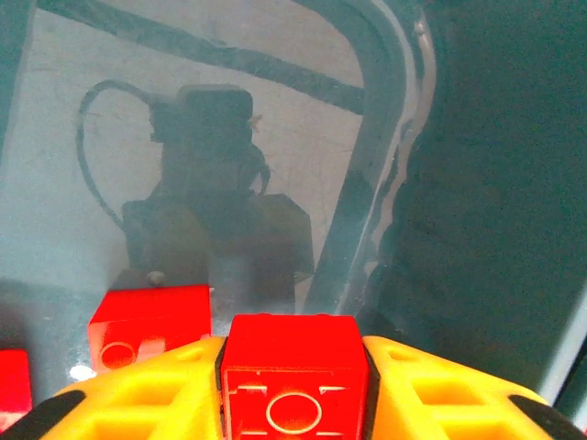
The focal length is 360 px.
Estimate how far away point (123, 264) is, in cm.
11.1
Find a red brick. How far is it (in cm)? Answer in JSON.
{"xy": [295, 379], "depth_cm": 7.4}
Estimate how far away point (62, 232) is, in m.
0.105
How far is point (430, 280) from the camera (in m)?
0.106
